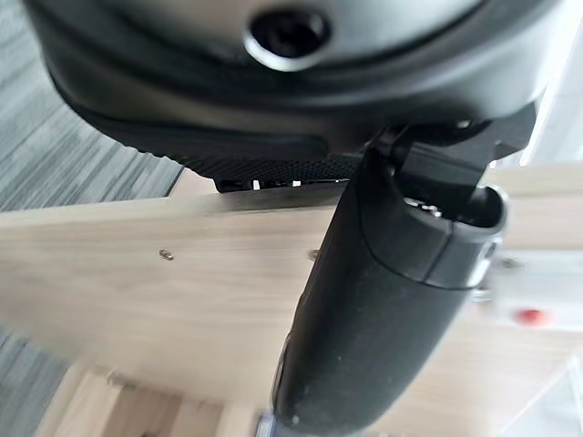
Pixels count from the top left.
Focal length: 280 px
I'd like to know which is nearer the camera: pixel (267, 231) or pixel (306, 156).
Out of pixel (267, 231) and pixel (306, 156), closest to the camera is pixel (306, 156).
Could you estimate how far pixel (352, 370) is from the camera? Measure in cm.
Measured from the camera, pixel (352, 370) is 7.3 cm away.
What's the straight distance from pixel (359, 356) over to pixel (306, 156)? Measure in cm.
The vector from pixel (359, 356) to pixel (306, 156) has a length of 5.3 cm.
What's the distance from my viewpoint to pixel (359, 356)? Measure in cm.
The distance between the lens and pixel (359, 356) is 7.0 cm.
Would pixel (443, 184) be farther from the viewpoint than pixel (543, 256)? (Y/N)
N
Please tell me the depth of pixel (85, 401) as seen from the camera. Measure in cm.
The camera is separated from pixel (85, 401) by 60.8 cm.
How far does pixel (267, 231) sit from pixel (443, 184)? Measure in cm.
Pixel (443, 184) and pixel (267, 231) are 9.6 cm apart.
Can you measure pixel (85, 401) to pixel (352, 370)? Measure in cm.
The Euclidean distance from pixel (85, 401) to pixel (352, 370) measures 80.8 cm.
